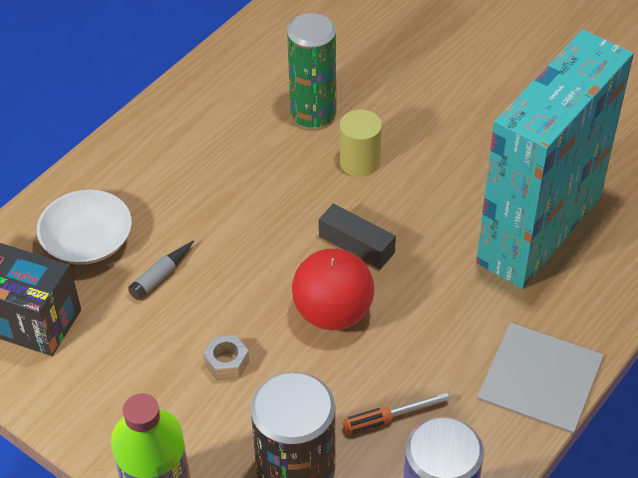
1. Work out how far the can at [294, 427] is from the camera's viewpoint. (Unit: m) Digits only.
1.16
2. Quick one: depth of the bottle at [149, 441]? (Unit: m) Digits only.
1.13
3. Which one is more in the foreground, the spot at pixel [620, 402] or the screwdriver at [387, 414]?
screwdriver at [387, 414]
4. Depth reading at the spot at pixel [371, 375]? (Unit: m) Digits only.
1.32
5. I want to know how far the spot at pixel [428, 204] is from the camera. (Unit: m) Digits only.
1.46
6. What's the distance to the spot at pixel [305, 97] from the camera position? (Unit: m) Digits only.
1.50
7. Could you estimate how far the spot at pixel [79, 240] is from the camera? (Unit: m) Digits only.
1.43
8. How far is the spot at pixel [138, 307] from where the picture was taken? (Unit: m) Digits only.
1.38
